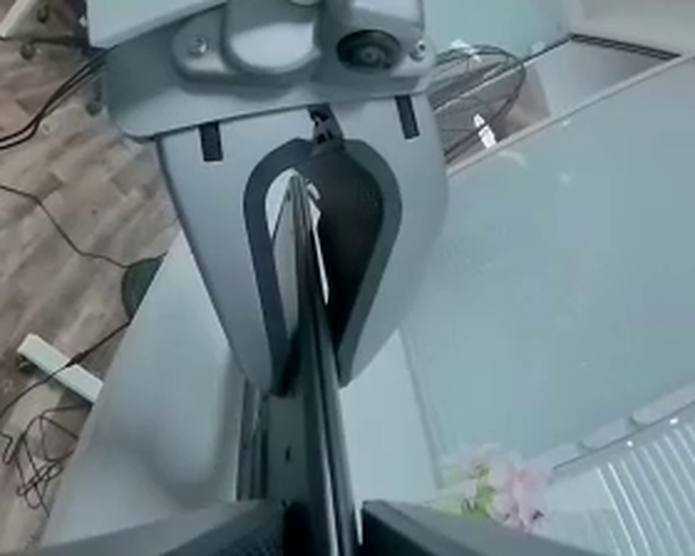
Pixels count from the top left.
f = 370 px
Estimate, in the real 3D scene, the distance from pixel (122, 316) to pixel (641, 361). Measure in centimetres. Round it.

Roughly 138 cm in a straight line.

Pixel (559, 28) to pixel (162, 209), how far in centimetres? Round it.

~230 cm

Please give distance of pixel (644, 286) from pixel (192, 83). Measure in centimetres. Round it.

About 90 cm, straight-line.

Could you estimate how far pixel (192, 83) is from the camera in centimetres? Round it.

11 cm or so.

